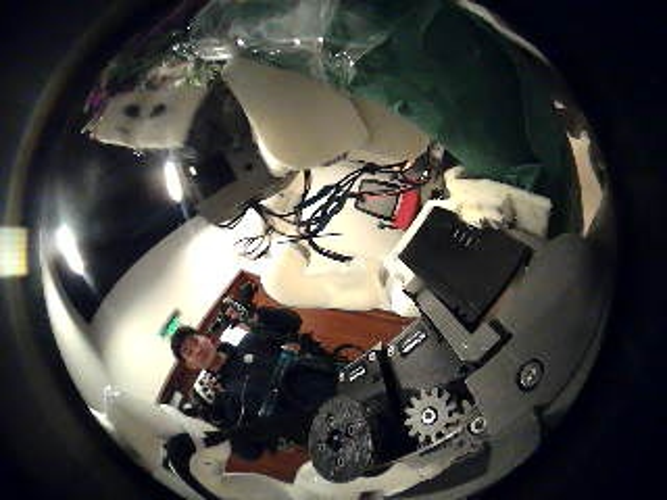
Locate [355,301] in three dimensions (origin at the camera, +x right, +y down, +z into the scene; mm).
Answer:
(58, 121, 332)

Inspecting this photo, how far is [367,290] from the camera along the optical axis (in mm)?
333

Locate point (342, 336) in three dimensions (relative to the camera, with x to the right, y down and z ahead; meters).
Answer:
(0.141, 0.931, 1.475)

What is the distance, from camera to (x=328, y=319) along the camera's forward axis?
1518 mm

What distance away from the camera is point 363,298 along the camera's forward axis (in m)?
0.332

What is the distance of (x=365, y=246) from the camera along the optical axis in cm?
220.9

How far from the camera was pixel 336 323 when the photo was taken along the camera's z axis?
151.1 centimetres

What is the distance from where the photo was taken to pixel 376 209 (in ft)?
6.217

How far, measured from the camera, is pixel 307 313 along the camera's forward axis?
60.28 inches

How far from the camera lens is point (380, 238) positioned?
2249mm

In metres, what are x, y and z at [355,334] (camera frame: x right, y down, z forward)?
(0.272, 0.919, 1.489)

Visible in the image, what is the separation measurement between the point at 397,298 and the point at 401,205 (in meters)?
1.638

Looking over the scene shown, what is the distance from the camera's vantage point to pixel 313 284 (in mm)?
350
